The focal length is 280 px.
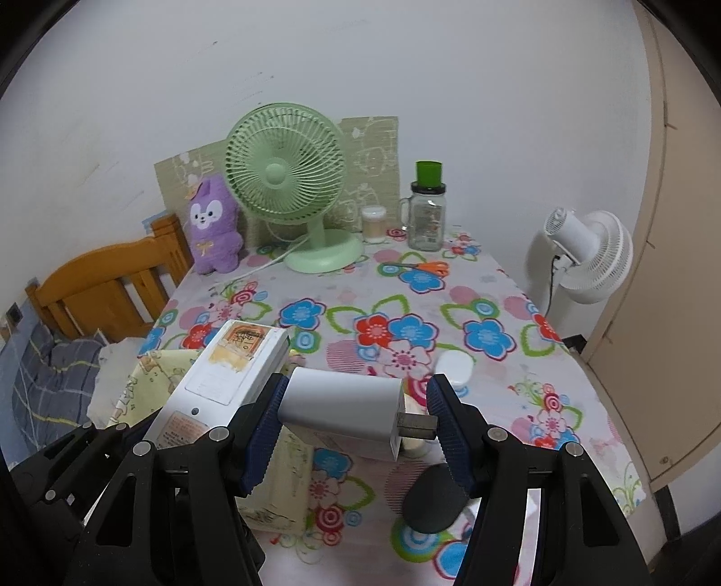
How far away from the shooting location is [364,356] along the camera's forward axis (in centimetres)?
36.4

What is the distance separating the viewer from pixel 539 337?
35.7 cm

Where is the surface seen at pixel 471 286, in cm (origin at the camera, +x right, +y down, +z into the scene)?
(20.3, -4.1, 46.8)

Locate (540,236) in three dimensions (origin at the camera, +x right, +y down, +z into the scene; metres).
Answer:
(0.589, -0.231, 0.733)

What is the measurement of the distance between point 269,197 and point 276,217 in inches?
2.03

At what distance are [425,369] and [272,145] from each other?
0.386m

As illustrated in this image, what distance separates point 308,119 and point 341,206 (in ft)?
1.013

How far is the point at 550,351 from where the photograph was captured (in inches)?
13.08

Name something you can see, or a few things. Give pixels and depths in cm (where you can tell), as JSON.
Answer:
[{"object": "floral tablecloth", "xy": [406, 307], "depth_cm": 43.7}, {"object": "wooden chair", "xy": [104, 289]}, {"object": "white USB charger", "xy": [343, 406], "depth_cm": 9.5}, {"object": "remote", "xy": [230, 374], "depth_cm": 13.1}, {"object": "green fan", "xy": [289, 189], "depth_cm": 39.4}, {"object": "white floor fan", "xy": [590, 253], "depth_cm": 54.3}]

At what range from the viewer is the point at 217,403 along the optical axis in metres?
0.117

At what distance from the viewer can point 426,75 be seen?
443 mm

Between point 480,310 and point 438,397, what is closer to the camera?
point 438,397

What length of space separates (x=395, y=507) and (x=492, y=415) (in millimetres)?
149

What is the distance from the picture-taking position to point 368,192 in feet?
2.043

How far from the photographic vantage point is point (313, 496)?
0.737ft

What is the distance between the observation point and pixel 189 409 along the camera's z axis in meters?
0.113

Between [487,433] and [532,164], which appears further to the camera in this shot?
[532,164]

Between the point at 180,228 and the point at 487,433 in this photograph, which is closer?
the point at 487,433
